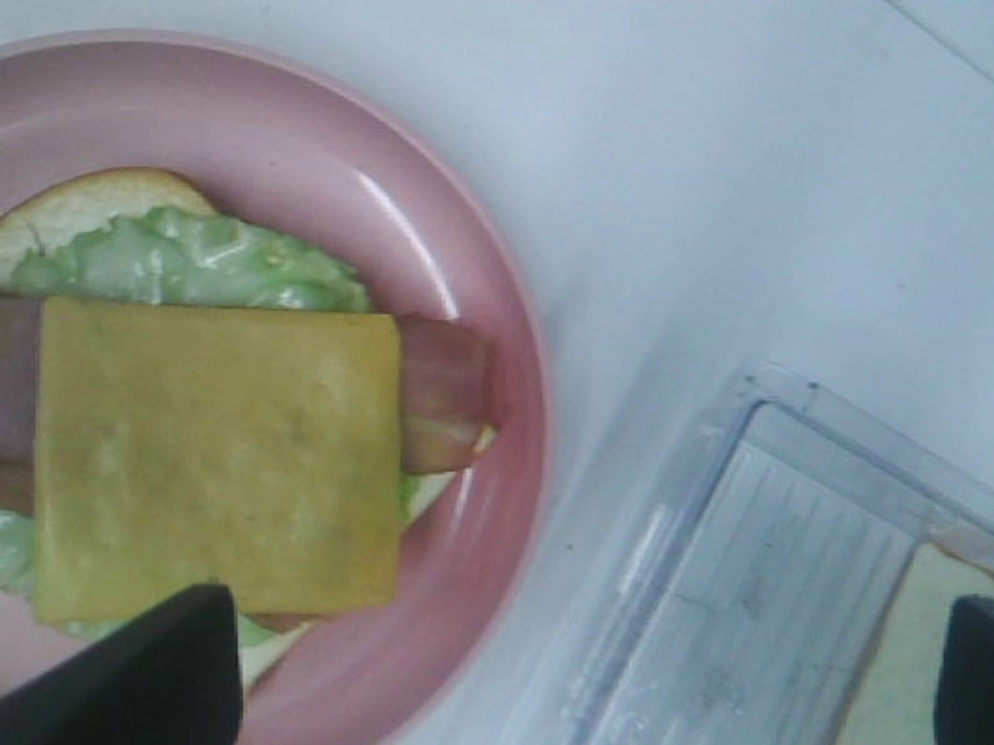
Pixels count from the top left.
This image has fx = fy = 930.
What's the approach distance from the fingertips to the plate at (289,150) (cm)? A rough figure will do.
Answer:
The plate at (289,150) is 18 centimetres ahead.
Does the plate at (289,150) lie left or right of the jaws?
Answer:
Left, I think.
